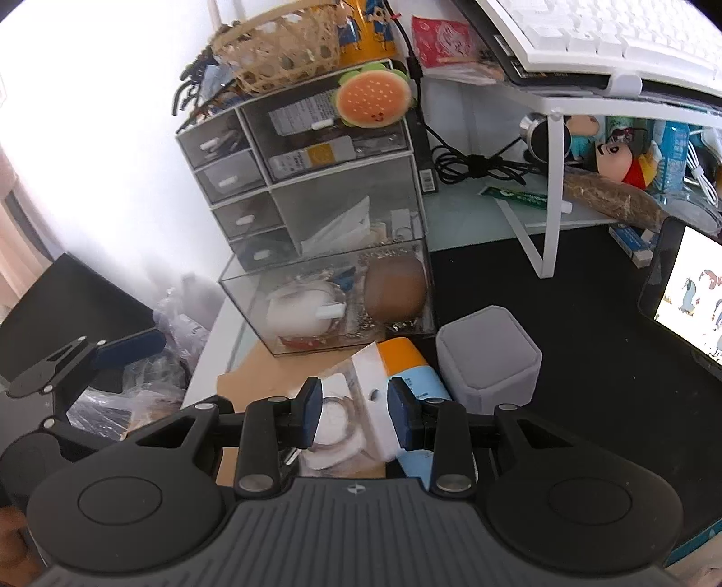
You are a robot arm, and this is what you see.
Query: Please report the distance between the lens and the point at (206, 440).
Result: Maybe 0.072 m.
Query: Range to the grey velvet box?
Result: Somewhere near 0.169 m.
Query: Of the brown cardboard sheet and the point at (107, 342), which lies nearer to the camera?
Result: The point at (107, 342), it seems.
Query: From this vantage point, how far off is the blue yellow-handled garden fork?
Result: This photo doesn't show any blue yellow-handled garden fork.
